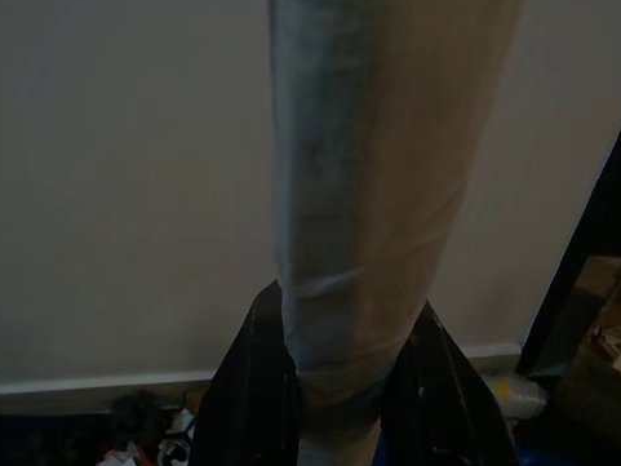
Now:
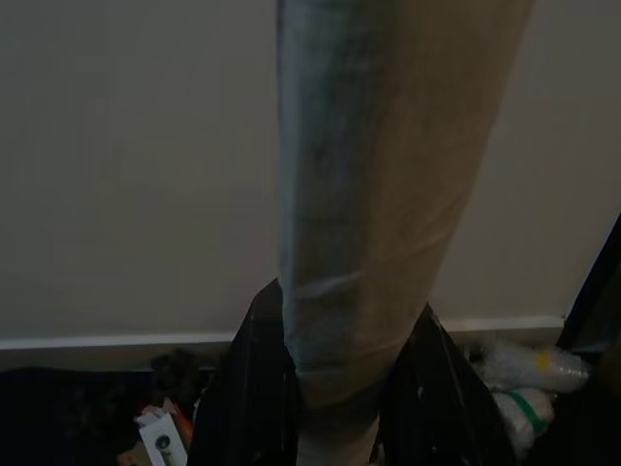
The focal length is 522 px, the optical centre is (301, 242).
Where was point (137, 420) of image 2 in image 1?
[99, 465]
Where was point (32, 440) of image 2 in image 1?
out of view
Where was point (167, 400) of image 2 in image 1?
[130, 444]
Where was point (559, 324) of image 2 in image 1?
[517, 351]
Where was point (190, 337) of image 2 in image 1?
[152, 378]
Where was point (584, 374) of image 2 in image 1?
[541, 401]
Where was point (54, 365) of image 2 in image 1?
[12, 412]
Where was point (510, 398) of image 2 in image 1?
hidden
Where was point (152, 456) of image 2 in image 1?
out of view
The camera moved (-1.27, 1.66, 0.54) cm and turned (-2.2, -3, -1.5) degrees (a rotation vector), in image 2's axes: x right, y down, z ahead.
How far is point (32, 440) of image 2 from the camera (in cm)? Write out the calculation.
In image 1: out of view, so can't triangulate
Depth: about 52.3 cm
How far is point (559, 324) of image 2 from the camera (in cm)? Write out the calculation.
In image 1: (517, 351)
Lens distortion: small
Corrected for the turn = (517, 351) rotated by (2.2, 3, 1.5) degrees = (545, 339)
Shift in y = 339 - 324 = 15 px
Pixels from centre = 339 - 242 = 97 px
Depth = (focal length * move down - pixels from centre * move ahead) / shift = (522 * 1.66 - 97 * 0.54) / 15 = (866.52 - 52.38) / 15 = 814.14 / 15 = 54.3 cm
